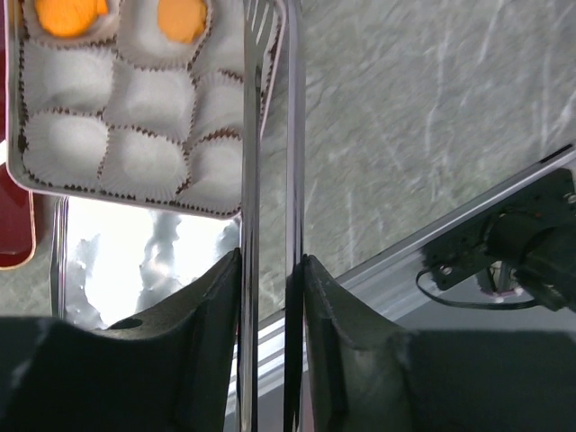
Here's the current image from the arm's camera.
Input: Depth reading at the point at (526, 120), in mm? Answer in a sentence.
Output: The distance between the lens and the point at (526, 120) is 386 millimeters.
Input: What's the z-distance of the point at (103, 233) from the camera, in mm? Answer in a sentence.
Output: In this image, the depth of the point at (103, 233) is roughly 344 millimeters.
Input: Is the camera closer to the point at (323, 382) than to the point at (106, 183)?
Output: Yes
Input: Seen from the camera, which is farther off, the point at (448, 104) or the point at (420, 252)? Answer in a sentence.
Output: Comparing the point at (448, 104) with the point at (420, 252), the object at greater depth is the point at (420, 252).
Input: How far is the point at (318, 46) from me, looking through this camera, in mm? Answer in a sentence.
Output: Along the camera's viewing axis, the point at (318, 46) is 321 millimeters out.
